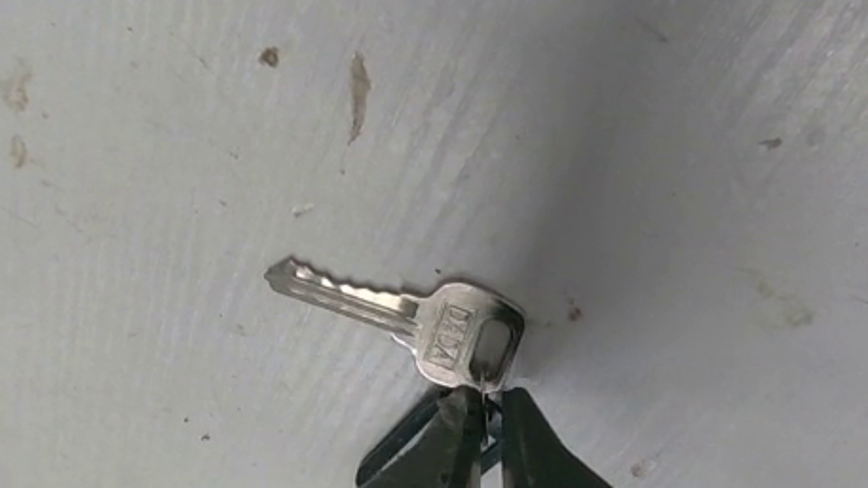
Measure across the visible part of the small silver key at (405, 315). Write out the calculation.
True size ≈ 5.2 cm
Edges: (273, 266), (514, 356)
Size in the image = √((514 − 273)² + (356 − 266)²) = 257 px
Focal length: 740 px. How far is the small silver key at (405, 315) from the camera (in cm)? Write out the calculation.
Depth = focal length × true size / size in the image = 740 × 5.2 / 257 = 15.0 cm
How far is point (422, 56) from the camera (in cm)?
12.3
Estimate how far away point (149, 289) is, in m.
0.160
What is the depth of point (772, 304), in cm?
13.7
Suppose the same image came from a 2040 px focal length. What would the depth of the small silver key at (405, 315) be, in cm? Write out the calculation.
Depth = focal length × true size / size in the image = 2040 × 5.2 / 257 = 41.3 cm
